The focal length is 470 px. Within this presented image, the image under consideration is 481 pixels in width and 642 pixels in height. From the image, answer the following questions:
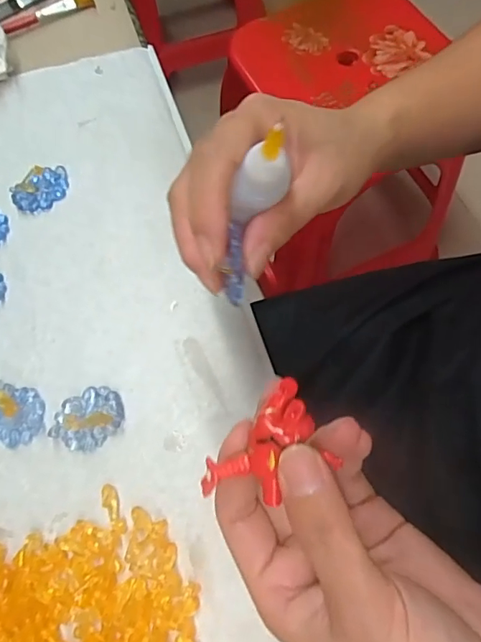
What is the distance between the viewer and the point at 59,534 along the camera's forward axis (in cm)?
23.8

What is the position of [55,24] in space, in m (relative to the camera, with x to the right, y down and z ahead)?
(-0.153, -0.245, 0.374)

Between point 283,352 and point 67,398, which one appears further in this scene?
point 283,352

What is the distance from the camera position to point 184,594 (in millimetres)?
224

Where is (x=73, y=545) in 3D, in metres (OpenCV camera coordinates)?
(-0.079, 0.106, 0.234)

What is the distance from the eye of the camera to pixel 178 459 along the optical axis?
0.25 meters

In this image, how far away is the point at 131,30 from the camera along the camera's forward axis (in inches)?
14.44

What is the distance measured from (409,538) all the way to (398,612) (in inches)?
1.91

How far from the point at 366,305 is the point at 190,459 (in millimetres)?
210

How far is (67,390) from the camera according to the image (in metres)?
0.26

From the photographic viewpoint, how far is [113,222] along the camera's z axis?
301mm

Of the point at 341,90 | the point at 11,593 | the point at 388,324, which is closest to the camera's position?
the point at 11,593

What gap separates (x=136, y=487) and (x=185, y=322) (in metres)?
0.09

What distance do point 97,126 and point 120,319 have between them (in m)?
0.15

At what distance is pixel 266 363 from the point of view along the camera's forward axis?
26.0 cm

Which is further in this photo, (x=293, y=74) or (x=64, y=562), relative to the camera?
(x=293, y=74)

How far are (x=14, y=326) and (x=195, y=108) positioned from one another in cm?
114.4

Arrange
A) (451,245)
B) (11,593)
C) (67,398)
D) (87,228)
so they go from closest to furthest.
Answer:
1. (11,593)
2. (67,398)
3. (87,228)
4. (451,245)

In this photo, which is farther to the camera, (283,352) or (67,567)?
(283,352)

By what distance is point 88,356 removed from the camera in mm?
271

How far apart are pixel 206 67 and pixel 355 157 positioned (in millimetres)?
1190

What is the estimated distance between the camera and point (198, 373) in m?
0.26

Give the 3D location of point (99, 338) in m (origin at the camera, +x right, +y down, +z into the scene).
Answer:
(-0.081, 0.010, 0.274)
